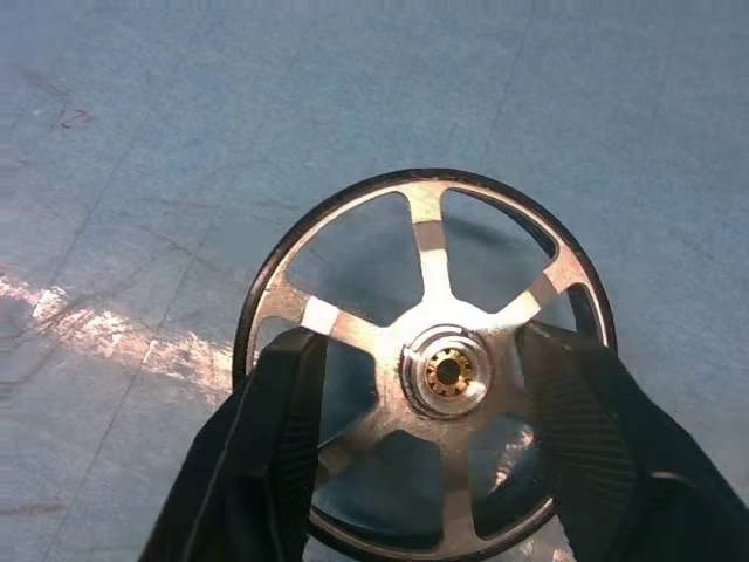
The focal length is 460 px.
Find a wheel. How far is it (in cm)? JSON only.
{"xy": [448, 377], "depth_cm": 9.4}
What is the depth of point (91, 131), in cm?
15.3
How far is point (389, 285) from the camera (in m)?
0.134
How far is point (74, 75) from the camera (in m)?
0.159
